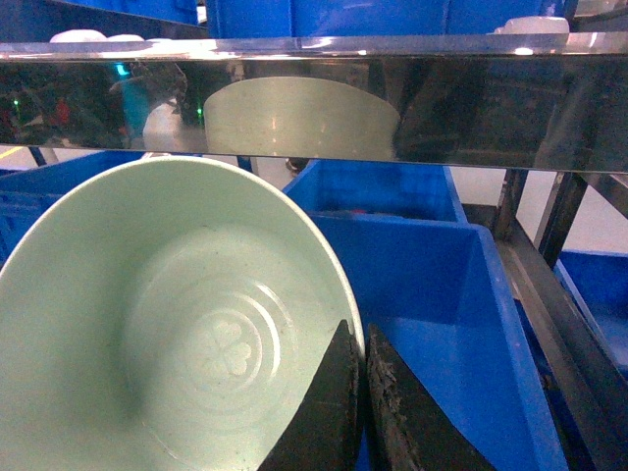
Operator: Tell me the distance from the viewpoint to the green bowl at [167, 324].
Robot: 14.8 centimetres
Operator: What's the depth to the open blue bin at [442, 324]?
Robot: 60.9 centimetres
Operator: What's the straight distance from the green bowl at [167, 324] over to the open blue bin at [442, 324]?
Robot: 53.0 centimetres
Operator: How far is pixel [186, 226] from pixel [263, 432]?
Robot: 7.5 centimetres
